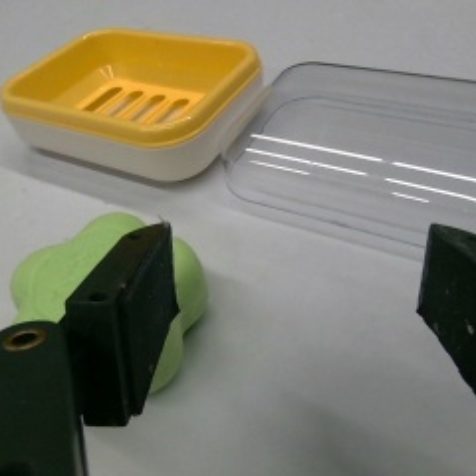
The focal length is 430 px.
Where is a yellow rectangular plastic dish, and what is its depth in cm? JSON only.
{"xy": [133, 102], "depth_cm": 27.0}
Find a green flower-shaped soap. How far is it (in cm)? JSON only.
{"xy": [50, 272], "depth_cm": 13.8}
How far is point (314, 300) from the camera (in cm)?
16.2
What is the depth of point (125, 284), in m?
0.074
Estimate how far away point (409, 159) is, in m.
0.208
